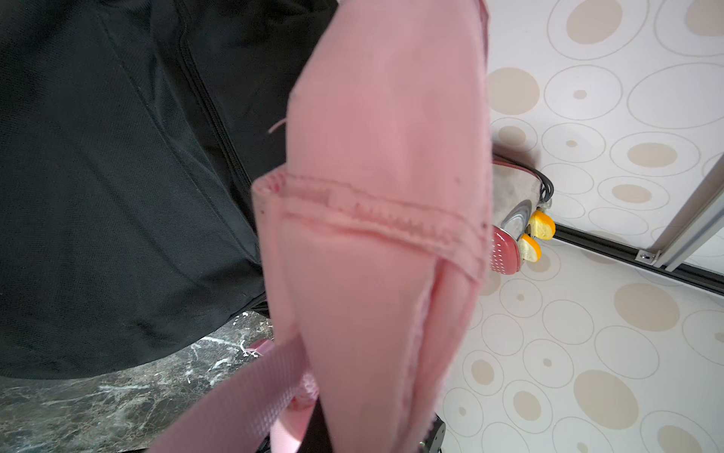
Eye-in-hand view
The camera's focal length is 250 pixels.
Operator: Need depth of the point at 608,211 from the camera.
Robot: 60.0 centimetres
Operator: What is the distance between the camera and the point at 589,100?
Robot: 42.6 centimetres
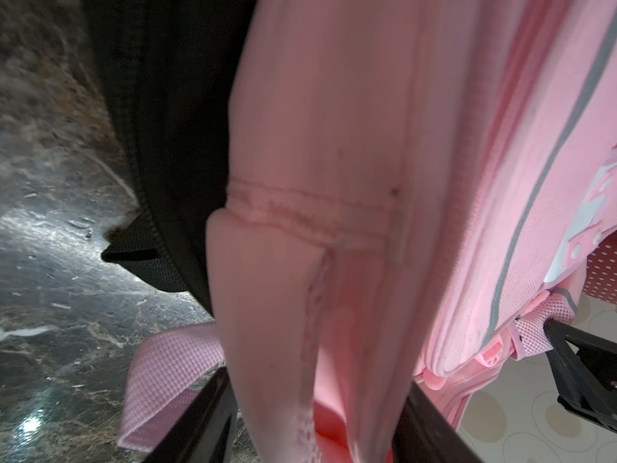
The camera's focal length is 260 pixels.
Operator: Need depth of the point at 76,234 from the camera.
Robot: 12.3 centimetres
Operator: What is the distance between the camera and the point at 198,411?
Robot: 7.1 centimetres
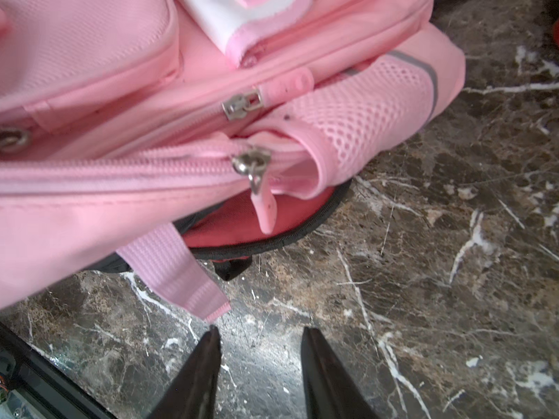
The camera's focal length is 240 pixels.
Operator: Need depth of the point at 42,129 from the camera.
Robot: 8.6 centimetres
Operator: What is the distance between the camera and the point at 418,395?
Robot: 24.1 centimetres
